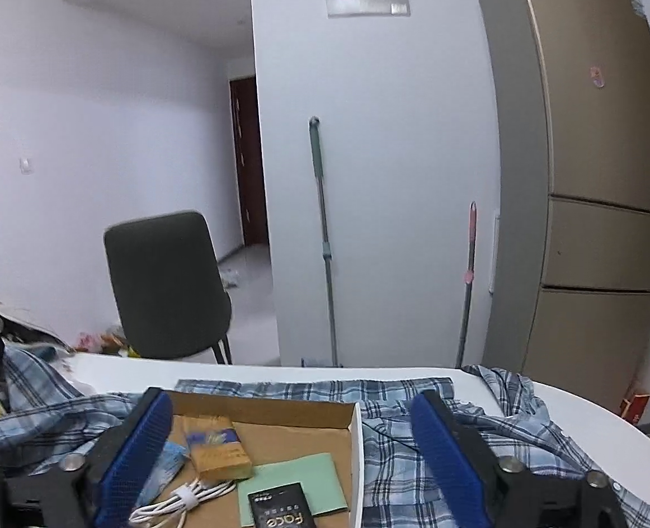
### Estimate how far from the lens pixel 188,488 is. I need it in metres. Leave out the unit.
0.243

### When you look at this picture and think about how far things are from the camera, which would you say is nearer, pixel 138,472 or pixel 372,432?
pixel 138,472

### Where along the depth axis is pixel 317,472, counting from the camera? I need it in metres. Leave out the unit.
0.284

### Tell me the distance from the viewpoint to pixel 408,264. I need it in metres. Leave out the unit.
1.387

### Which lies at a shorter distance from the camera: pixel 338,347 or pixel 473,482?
pixel 473,482

